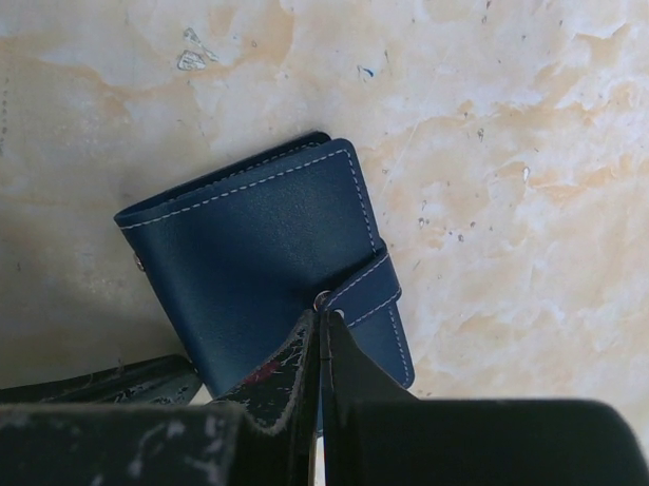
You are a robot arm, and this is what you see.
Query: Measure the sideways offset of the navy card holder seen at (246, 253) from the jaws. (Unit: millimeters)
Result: 25 mm left
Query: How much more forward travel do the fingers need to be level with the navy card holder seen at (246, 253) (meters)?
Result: 0.016 m
